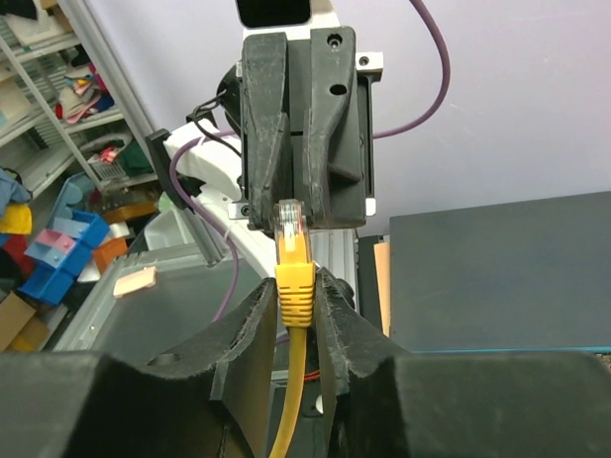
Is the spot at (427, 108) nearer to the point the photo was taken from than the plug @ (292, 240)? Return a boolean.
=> False
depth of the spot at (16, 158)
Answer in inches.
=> 95.0 inches.
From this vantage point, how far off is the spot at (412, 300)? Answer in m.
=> Maybe 0.546 meters.
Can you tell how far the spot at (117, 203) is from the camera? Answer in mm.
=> About 2126 millimeters from the camera.
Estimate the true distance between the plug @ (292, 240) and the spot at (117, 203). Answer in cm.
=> It comes to 224.3 centimeters.
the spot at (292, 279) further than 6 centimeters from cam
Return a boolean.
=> True
